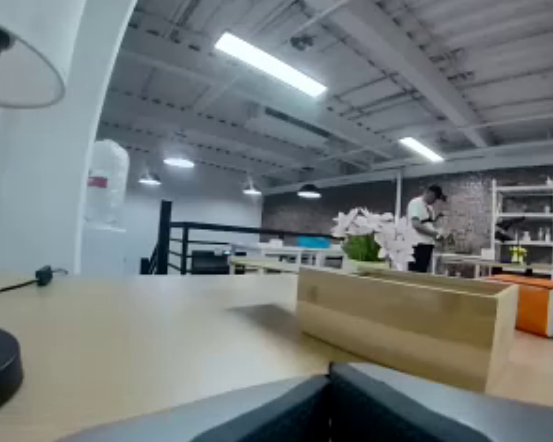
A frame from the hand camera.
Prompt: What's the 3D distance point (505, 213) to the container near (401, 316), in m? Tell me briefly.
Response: Looks like 4.49 metres.

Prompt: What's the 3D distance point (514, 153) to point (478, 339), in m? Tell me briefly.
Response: Looks like 4.92 metres.

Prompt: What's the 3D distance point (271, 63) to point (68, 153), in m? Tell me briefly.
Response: Looks like 1.89 metres.

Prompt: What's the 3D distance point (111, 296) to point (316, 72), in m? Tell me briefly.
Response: Looks like 3.44 metres.

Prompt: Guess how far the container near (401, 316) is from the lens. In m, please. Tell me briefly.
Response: The depth is 0.24 metres.

